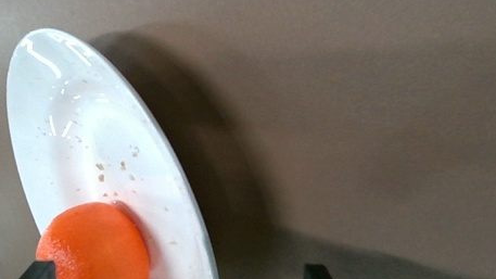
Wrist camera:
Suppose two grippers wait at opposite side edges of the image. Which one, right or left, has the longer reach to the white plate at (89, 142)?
Right
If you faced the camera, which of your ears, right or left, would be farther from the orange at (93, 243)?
Left
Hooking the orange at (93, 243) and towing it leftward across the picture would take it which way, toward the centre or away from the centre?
Away from the centre
